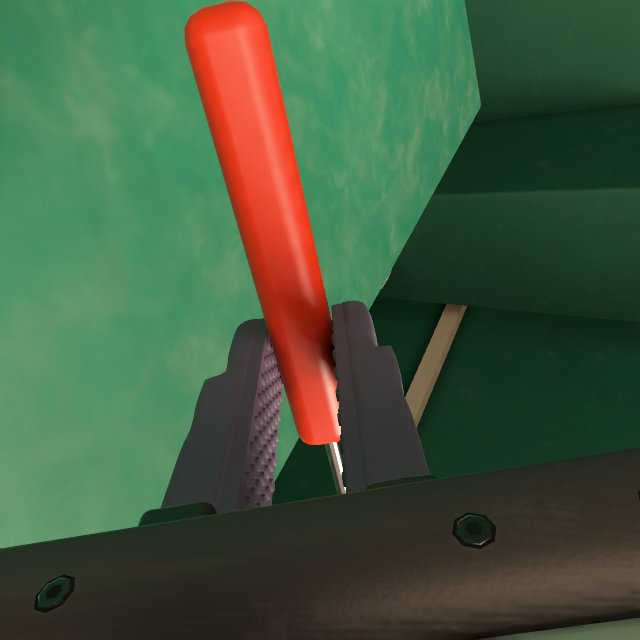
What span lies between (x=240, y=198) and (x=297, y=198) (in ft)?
0.044

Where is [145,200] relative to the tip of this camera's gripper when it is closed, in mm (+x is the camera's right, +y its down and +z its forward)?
(-104, -80, 154)

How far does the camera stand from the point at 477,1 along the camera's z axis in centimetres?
139.2

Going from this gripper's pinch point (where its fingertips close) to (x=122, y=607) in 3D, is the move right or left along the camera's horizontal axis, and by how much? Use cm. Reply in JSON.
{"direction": "left", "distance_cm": 1.8}

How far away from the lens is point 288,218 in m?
0.120

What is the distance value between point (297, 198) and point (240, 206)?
1.4 cm

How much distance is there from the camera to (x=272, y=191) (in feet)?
0.381

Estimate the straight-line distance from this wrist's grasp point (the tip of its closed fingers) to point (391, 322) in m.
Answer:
1.849

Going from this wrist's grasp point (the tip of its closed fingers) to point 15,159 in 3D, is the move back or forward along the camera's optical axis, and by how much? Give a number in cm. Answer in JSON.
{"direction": "forward", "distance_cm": 9.2}

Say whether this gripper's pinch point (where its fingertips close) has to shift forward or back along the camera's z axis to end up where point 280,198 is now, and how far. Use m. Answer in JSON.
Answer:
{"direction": "back", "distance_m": 0.035}

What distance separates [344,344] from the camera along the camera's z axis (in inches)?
4.91

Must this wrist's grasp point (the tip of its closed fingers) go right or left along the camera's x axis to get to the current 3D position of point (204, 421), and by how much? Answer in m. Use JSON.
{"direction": "left", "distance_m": 0.021}

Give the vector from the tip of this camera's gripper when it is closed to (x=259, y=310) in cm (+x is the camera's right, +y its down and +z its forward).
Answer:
(-4.5, -1.3, 25.2)

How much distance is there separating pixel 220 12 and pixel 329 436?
112 millimetres

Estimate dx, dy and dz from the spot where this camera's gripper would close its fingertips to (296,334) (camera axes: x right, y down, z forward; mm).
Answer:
(-2, -2, -19)

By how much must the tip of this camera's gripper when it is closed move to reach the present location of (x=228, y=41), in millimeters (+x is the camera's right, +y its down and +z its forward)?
(-15, -63, -51)

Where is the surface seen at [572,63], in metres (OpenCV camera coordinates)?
(0.712, -0.723, 1.400)

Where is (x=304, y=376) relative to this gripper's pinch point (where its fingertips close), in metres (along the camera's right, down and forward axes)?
(0.000, 0.010, -0.012)

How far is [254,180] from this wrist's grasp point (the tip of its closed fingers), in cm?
5.5

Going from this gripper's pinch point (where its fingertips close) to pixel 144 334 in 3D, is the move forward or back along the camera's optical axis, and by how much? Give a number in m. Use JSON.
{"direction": "forward", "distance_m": 0.164}
